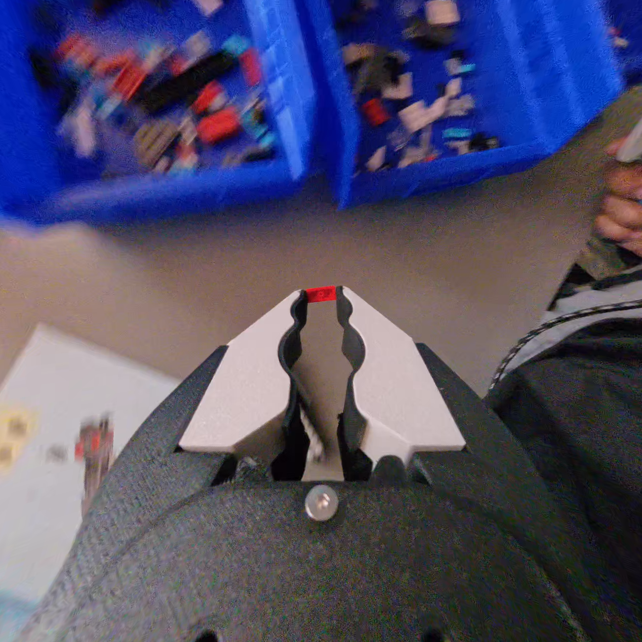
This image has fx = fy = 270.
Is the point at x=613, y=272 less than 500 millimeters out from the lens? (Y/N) Y
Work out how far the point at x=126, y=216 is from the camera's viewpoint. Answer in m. ~0.201 meters
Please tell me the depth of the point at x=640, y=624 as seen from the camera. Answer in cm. ~17.1 centimeters
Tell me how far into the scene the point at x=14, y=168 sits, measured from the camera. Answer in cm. ~18.6 centimeters
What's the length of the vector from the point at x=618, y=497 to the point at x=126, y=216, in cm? ~40.4 centimeters
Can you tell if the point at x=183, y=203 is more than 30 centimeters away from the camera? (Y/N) N
